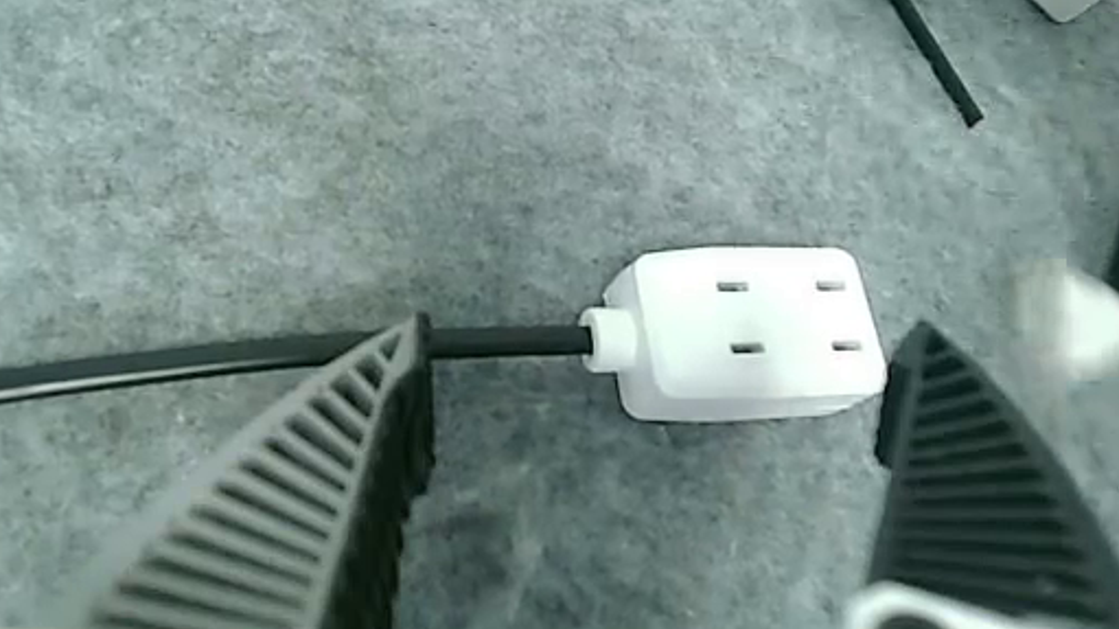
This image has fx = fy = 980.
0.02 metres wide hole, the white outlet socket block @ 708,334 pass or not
Nope
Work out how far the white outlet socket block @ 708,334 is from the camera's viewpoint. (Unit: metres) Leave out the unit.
0.176
